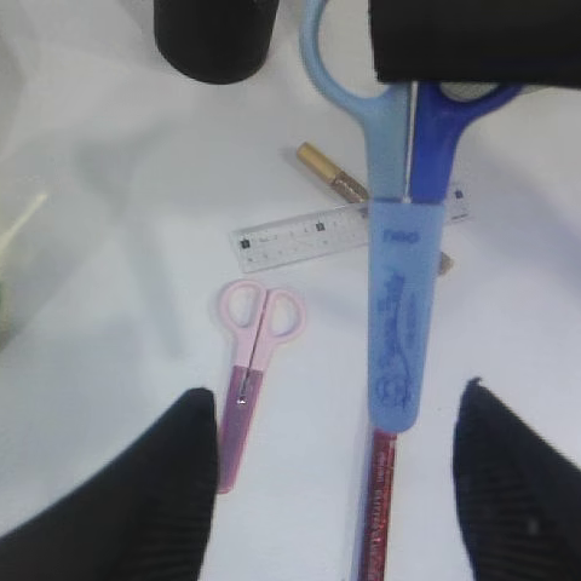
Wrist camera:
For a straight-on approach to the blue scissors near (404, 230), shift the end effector 17 millimeters right and 28 millimeters up.
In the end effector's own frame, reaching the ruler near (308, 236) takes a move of 16 millimeters left, 43 millimeters down and 260 millimeters forward.
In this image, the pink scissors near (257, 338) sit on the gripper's left.
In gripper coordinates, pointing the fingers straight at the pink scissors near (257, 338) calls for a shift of 44 millimeters left and 91 millimeters down.
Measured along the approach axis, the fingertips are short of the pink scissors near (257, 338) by 212 millimeters.
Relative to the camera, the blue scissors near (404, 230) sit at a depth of 152 millimeters.
